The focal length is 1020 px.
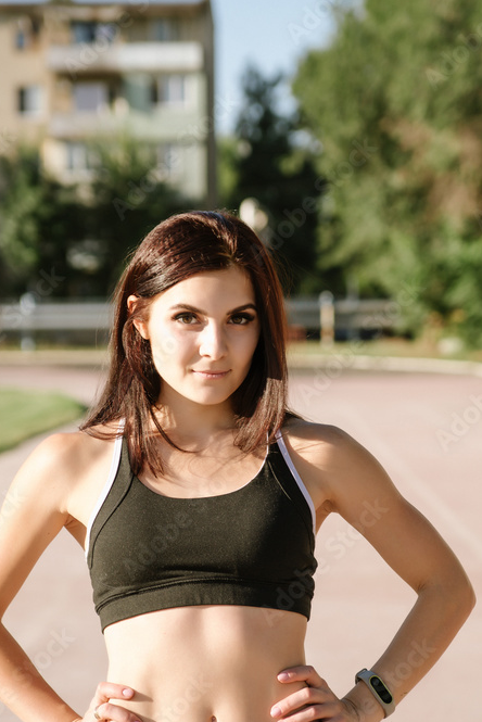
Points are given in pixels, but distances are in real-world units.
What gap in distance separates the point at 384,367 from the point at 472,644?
21.5 m

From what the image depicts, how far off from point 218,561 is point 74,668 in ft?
11.8

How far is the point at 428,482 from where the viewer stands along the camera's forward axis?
32.9 feet

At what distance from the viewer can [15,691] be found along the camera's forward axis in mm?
1885

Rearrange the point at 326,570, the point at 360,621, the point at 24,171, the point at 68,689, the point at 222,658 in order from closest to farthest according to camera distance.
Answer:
the point at 222,658 → the point at 68,689 → the point at 360,621 → the point at 326,570 → the point at 24,171

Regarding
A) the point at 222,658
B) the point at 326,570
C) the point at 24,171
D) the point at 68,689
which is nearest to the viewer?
the point at 222,658

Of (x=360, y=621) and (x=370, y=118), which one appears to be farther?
(x=370, y=118)

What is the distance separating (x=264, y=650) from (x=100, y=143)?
39878 mm

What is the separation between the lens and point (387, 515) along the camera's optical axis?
189 cm

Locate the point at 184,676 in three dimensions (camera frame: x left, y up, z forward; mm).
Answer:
(97, -537, 1715)

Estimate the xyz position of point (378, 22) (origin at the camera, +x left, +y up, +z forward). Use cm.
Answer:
(-403, 994, 3002)

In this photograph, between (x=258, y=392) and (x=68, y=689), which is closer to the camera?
(x=258, y=392)

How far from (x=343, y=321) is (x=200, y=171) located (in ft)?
39.8

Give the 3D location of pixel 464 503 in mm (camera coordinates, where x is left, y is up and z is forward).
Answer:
(-1998, -1274, 9087)

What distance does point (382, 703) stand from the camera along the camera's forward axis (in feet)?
6.24

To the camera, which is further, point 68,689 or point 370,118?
point 370,118

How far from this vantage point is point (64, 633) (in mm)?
5567

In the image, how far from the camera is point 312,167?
51031mm

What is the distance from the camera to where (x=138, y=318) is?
1901 mm

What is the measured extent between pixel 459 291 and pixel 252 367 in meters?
28.0

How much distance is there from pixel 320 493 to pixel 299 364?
26.0 m

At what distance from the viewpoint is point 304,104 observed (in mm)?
33618

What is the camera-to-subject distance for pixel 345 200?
3357 cm
